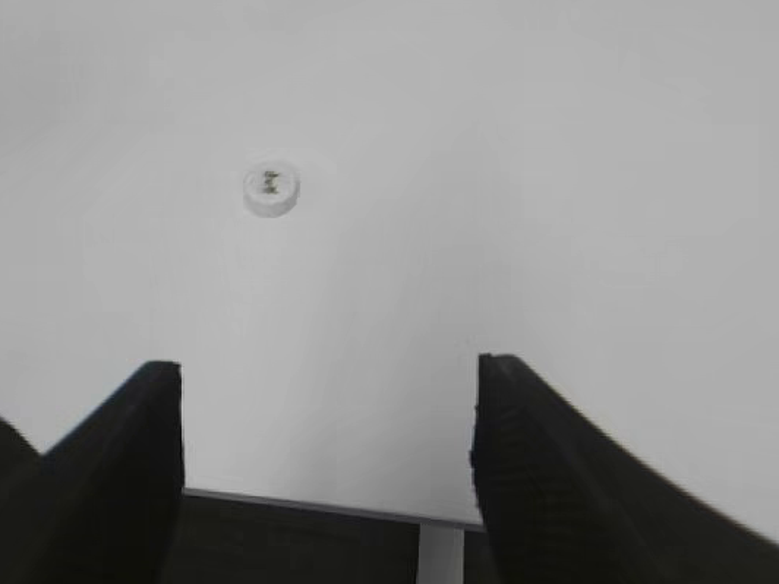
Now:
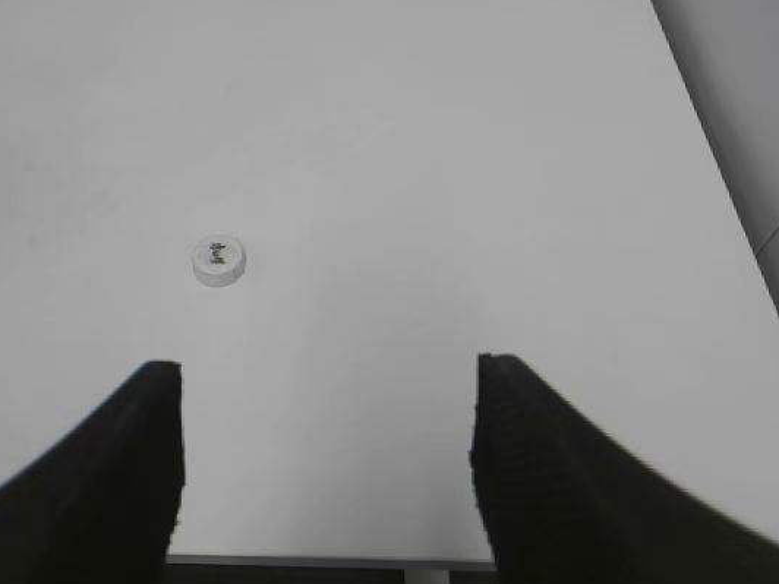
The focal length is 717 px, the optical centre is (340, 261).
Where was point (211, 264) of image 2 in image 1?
[263, 193]
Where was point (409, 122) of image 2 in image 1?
[485, 53]
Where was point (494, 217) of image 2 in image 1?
[566, 167]
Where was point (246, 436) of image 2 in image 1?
[285, 375]
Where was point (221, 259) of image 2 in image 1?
[274, 189]
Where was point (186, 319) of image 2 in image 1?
[233, 248]
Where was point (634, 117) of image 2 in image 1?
[735, 68]
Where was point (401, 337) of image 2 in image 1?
[453, 288]
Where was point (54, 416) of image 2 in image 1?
[95, 334]
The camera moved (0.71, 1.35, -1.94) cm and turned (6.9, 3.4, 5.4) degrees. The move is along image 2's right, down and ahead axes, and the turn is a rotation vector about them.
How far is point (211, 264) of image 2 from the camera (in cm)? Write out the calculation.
Match in image 1: (263, 193)
Lens distortion: small
With the camera's turn undone = (263, 193) rotated by (-6.9, -3.4, -5.4) degrees = (218, 289)
Parallax in y = 289 - 264 = 25 px
Pixels from centre = 289 - 261 = 28 px
Depth = (focal length * move down - pixels from centre * move ahead) / parallax = (717 * 1.35 - 28 * (-1.94)) / 25 = (967.95 - (-54.32)) / 25 = 1022.27 / 25 = 40.9 cm
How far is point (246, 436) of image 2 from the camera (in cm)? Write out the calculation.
Match in image 1: (285, 375)
Lens distortion: small
With the camera's turn undone = (285, 375) rotated by (-6.9, -3.4, -5.4) degrees = (255, 474)
Parallax in y = 474 - 436 = 38 px
Pixels from centre = 474 - 261 = 213 px
Depth = (focal length * move down - pixels from centre * move ahead) / parallax = (717 * 1.35 - 213 * (-1.94)) / 38 = (967.95 - (-413.22)) / 38 = 1381.17 / 38 = 36.3 cm
